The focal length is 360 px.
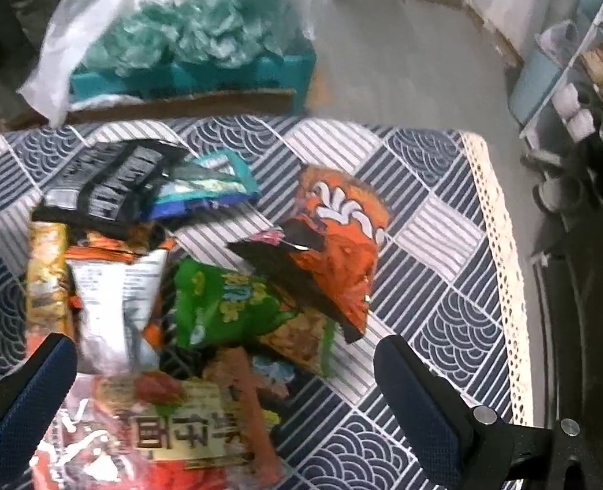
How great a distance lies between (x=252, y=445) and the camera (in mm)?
204

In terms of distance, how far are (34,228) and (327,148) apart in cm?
29.3

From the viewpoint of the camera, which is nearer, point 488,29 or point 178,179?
point 178,179

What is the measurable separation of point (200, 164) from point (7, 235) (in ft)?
0.688

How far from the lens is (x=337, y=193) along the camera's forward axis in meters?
0.263

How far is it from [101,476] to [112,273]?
13.2cm

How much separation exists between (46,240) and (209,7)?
32.2 centimetres

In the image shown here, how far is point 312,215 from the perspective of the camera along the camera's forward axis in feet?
0.767

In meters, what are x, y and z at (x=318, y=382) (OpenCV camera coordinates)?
(0.017, 0.112, 0.278)

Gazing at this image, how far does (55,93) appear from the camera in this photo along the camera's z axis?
37.6cm

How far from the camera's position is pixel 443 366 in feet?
0.955

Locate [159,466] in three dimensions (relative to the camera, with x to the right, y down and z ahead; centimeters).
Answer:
(-7.7, 13.4, 17.1)

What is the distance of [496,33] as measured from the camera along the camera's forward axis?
1.220m

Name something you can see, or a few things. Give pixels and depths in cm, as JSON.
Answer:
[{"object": "red noodle packet", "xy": [149, 449], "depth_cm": 17.3}, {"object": "snack packets", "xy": [184, 316], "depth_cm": 23.2}]

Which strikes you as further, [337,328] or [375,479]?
[337,328]

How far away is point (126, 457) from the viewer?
165 millimetres

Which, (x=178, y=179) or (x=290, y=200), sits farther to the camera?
(x=290, y=200)

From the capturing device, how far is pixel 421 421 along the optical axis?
0.082m
